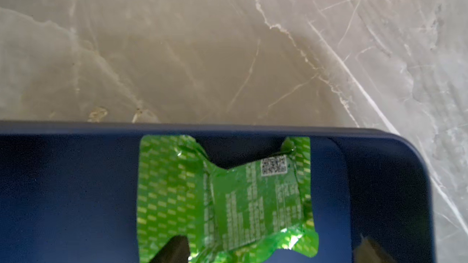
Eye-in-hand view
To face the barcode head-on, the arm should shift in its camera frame up.
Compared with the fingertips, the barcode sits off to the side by 0.3 centimetres right.
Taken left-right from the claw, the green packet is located 1.2 centimetres left.
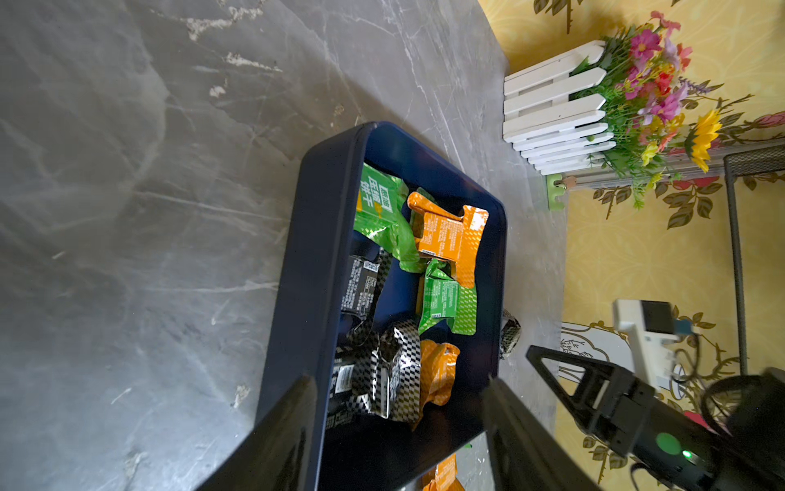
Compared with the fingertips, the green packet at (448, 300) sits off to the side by 5.0 centimetres right.
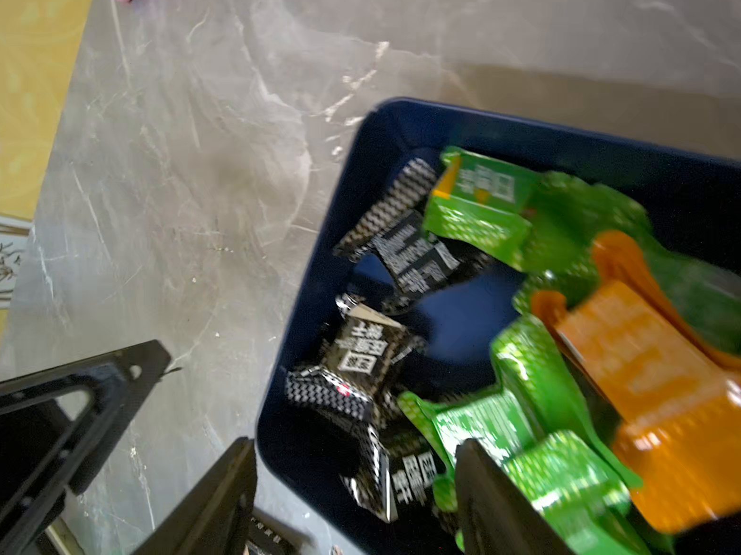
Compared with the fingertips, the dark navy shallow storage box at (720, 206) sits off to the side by 14.6 centimetres right.
